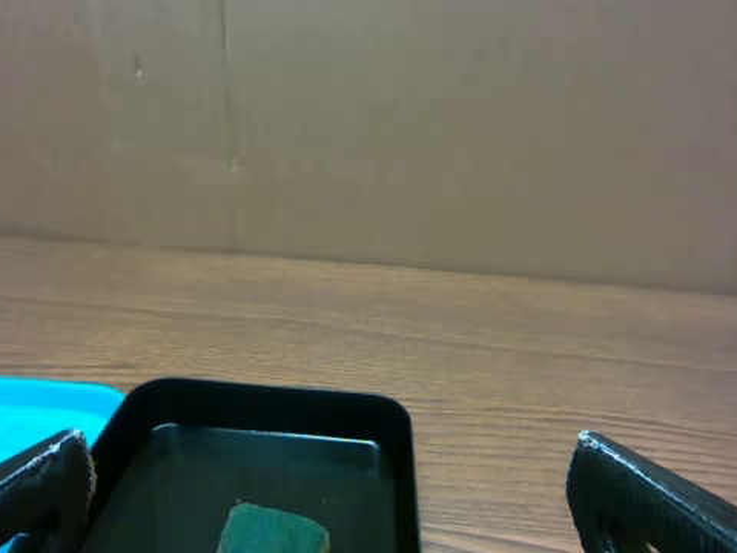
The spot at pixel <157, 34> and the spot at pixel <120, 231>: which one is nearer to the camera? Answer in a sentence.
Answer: Looking at the spot at pixel <157, 34> and the spot at pixel <120, 231>, the camera sits closer to the spot at pixel <157, 34>.
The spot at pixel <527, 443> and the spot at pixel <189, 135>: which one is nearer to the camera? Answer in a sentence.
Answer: Looking at the spot at pixel <527, 443> and the spot at pixel <189, 135>, the camera sits closer to the spot at pixel <527, 443>.
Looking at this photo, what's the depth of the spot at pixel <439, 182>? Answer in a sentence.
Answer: Looking through the camera, the spot at pixel <439, 182> is about 58.8 cm away.
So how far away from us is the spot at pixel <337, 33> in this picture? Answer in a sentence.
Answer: The spot at pixel <337, 33> sits 52.0 cm from the camera.
